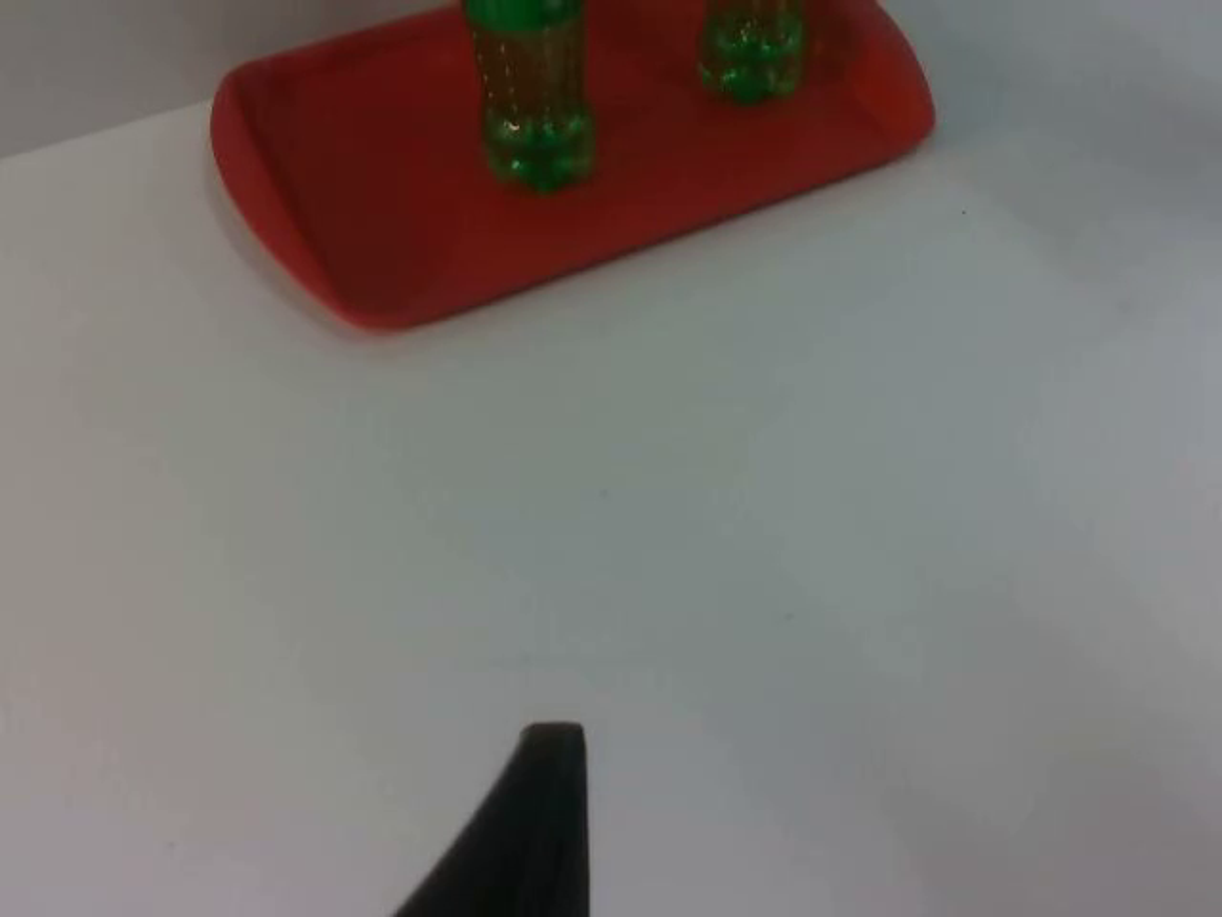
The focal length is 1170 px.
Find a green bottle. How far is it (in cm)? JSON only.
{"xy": [527, 39], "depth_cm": 56.3}
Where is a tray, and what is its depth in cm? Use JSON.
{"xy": [346, 138], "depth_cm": 66.9}
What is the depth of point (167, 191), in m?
0.650
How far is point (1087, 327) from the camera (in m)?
0.561
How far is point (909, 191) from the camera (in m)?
0.631
